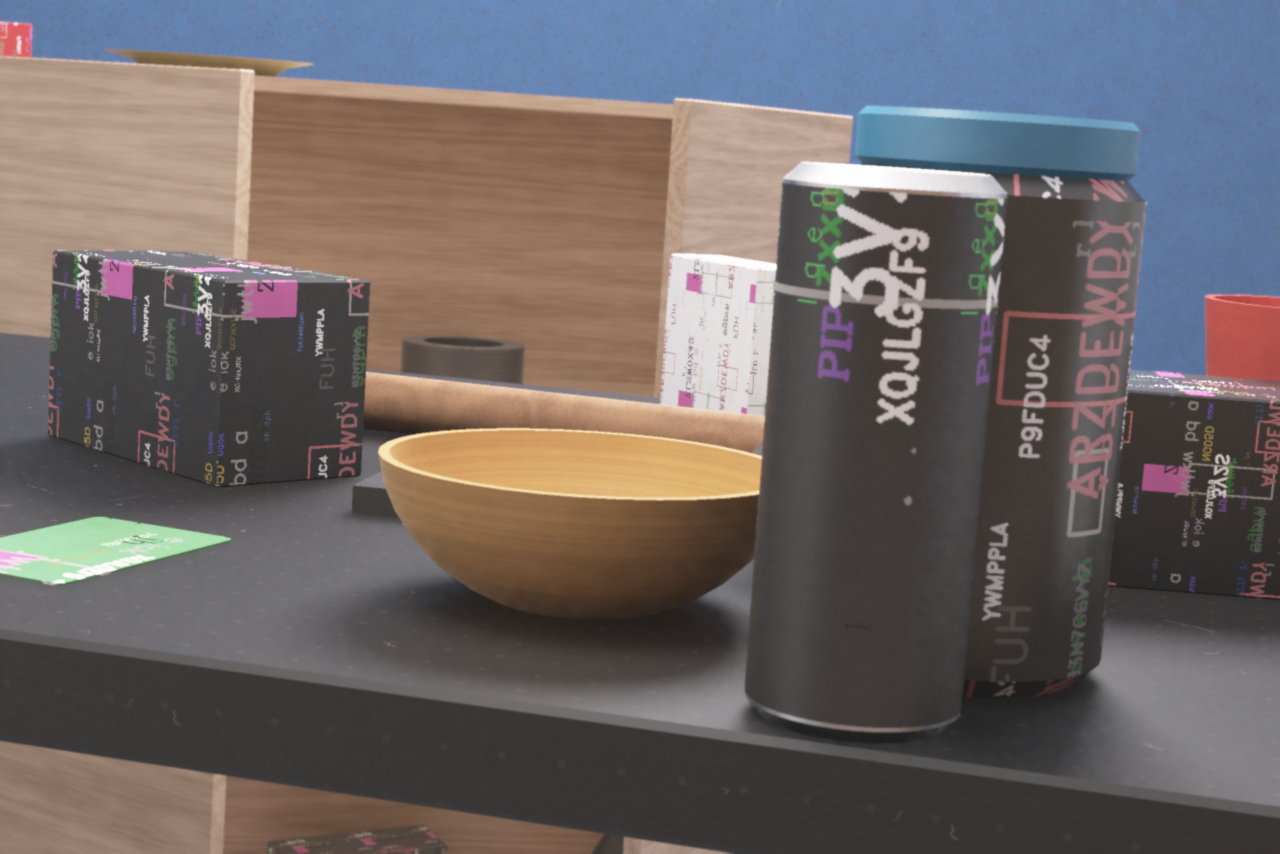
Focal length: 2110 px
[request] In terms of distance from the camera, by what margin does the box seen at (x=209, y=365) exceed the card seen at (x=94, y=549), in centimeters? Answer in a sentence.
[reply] Depth difference is 12.1 centimetres.
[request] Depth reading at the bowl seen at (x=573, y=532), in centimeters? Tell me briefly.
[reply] Estimated at 56.8 centimetres.
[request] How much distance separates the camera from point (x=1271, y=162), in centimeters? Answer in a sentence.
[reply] Point (x=1271, y=162) sits about 372.9 centimetres away.
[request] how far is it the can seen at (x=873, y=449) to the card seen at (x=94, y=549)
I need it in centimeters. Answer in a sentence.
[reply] My estimate is 27.8 centimetres.
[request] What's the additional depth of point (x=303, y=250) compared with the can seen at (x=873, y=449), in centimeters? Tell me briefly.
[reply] Approximately 160.3 centimetres.
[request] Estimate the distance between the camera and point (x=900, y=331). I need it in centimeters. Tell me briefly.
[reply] About 48.0 centimetres.
